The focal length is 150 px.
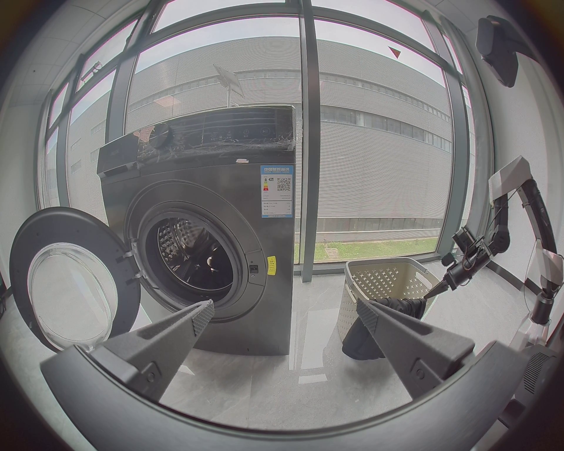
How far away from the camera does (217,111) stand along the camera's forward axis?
0.850 ft

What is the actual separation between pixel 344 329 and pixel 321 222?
26.24 inches

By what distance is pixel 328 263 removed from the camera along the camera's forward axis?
1.119 meters

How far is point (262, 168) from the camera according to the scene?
0.296 meters

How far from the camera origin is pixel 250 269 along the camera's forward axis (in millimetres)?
379

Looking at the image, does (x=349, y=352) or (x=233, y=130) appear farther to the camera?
(x=349, y=352)

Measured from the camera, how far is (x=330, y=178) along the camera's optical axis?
925mm

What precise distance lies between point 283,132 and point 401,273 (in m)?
0.801

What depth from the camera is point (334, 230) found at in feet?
3.423

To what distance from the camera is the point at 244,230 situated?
34.2 centimetres

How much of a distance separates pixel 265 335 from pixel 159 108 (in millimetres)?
1505

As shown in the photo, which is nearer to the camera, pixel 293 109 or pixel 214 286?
pixel 293 109

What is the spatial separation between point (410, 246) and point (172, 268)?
1712 mm

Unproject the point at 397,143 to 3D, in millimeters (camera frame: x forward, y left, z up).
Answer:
(850, -831, 586)

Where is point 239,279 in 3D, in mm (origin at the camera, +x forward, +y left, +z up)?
(387, 111, -145)

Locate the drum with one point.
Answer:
[194, 255]

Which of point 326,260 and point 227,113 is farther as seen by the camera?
point 326,260

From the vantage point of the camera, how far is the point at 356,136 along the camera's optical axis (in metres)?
0.838
